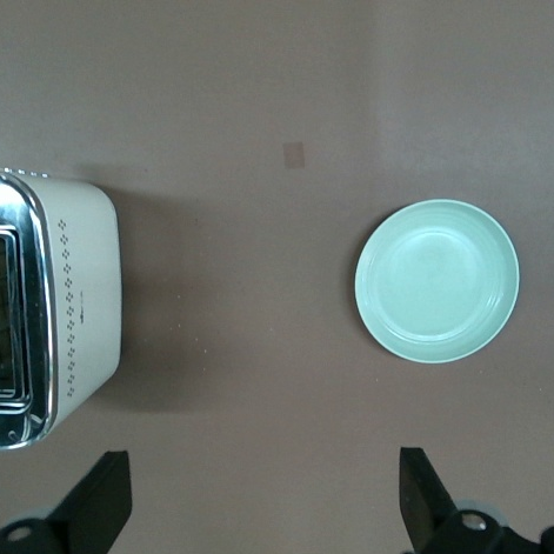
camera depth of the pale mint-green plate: 55.7 cm.
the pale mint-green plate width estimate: 19.8 cm.
